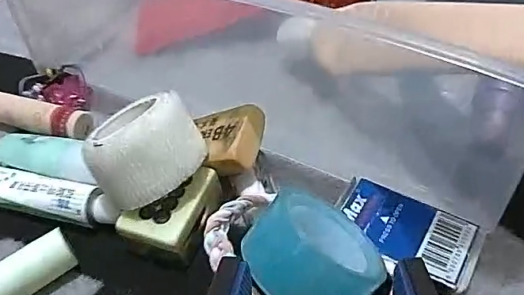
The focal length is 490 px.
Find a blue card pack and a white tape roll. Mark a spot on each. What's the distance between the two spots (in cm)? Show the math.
Blue card pack: at (405, 230), depth ≈ 16.0 cm
White tape roll: at (143, 151), depth ≈ 14.6 cm
Offset in the image plane ≈ 8.7 cm
Depth offset = 16.0 − 14.6 = 1.4 cm
Total distance = √(offset in the image plane² + depth offset²) = √(8.7² + 1.4²) = 8.8 cm
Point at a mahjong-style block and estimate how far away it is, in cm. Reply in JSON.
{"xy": [169, 220], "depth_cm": 15.5}
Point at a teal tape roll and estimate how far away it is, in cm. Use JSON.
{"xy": [311, 261], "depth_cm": 12.4}
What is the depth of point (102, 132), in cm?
16.2
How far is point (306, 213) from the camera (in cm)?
13.1
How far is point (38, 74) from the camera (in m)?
0.23
